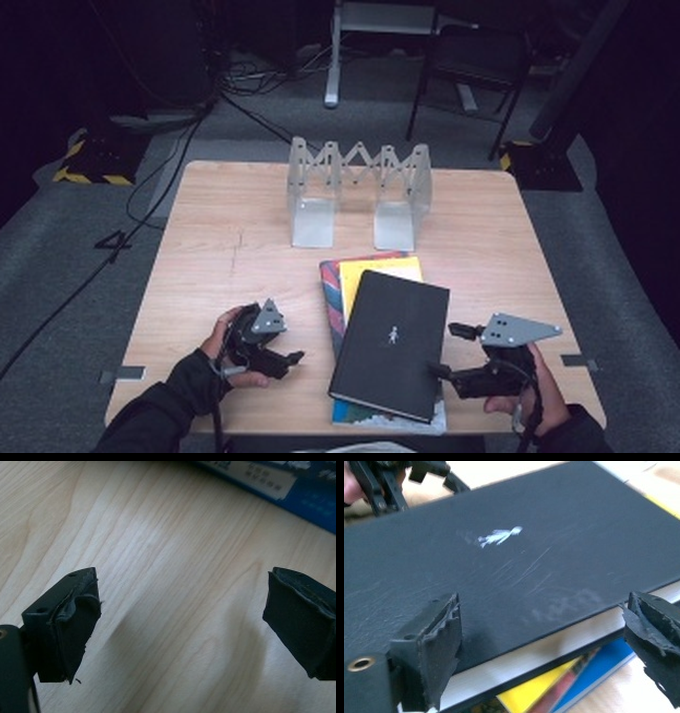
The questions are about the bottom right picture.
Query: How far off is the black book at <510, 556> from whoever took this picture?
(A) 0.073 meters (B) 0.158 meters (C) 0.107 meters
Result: B
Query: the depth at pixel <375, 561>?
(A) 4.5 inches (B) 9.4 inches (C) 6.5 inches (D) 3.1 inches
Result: C
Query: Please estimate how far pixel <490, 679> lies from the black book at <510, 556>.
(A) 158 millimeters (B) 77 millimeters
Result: B
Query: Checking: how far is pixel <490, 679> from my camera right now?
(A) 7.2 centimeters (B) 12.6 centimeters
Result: B
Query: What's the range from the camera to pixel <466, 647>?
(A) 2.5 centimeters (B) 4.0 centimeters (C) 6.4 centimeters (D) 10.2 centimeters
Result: D
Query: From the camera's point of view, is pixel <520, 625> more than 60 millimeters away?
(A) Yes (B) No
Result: A
